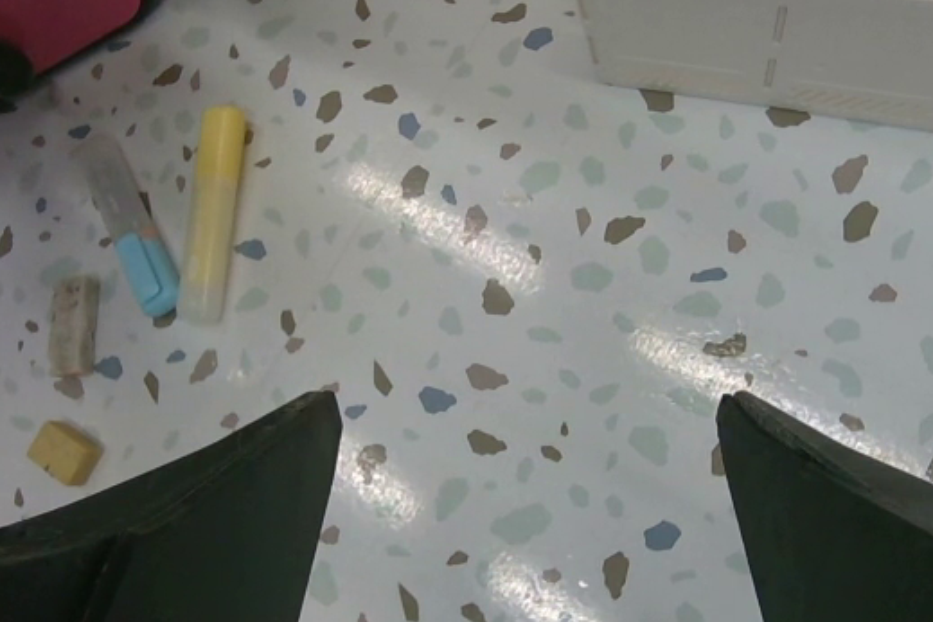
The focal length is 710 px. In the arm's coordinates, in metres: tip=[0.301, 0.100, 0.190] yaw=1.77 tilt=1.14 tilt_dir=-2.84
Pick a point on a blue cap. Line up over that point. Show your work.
Blue cap: at (151, 275)
Going straight down, the gripper lands at: (616, 458)
Offset right in the picture ≈ -0.239 m
Offset up in the picture ≈ 0.095 m
Picture right, in the arm's axes = (cos(yaw), sin(yaw)) = (cos(1.77), sin(1.77)) = (-0.198, 0.980)
Picture up, in the arm's axes = (-sin(yaw), cos(yaw)) = (-0.980, -0.198)
Move = offset right * picture right + offset up * picture up = -0.239 * (-0.198, 0.980) + 0.095 * (-0.980, -0.198) = (-0.046, -0.253) m
Target = tip + move = (0.301, 0.100) + (-0.046, -0.253) = (0.255, -0.153) m
Length of the move = sqrt((-0.046)^2 + (-0.253)^2) = 0.257 m
Already lined up (within 0.02 m)? 0.257 >= 0.02, so no
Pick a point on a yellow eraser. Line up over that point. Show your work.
Yellow eraser: at (60, 448)
Going straight down, the gripper lands at: (616, 458)
Offset right in the picture ≈ -0.288 m
Offset up in the picture ≈ 0.006 m
Picture right, in the arm's axes = (cos(yaw), sin(yaw)) = (cos(1.77), sin(1.77)) = (-0.198, 0.980)
Picture up, in the arm's axes = (-sin(yaw), cos(yaw)) = (-0.980, -0.198)
Move = offset right * picture right + offset up * picture up = -0.288 * (-0.198, 0.980) + 0.006 * (-0.980, -0.198) = (0.051, -0.283) m
Target = tip + move = (0.301, 0.100) + (0.051, -0.283) = (0.352, -0.183) m
Length of the move = sqrt(0.051^2 + (-0.283)^2) = 0.288 m
Already lined up (within 0.02 m)? 0.288 >= 0.02, so no
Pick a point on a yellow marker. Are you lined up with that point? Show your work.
Yellow marker: at (223, 123)
Going straight down, the gripper lands at: (616, 458)
Offset right in the picture ≈ -0.203 m
Offset up in the picture ≈ 0.177 m
Picture right, in the arm's axes = (cos(yaw), sin(yaw)) = (cos(1.77), sin(1.77)) = (-0.198, 0.980)
Picture up, in the arm's axes = (-sin(yaw), cos(yaw)) = (-0.980, -0.198)
Move = offset right * picture right + offset up * picture up = -0.203 * (-0.198, 0.980) + 0.177 * (-0.980, -0.198) = (-0.133, -0.234) m
Target = tip + move = (0.301, 0.100) + (-0.133, -0.234) = (0.168, -0.134) m
Length of the move = sqrt((-0.133)^2 + (-0.234)^2) = 0.269 m
Lined up (within 0.02 m)? 0.269 >= 0.02, so no
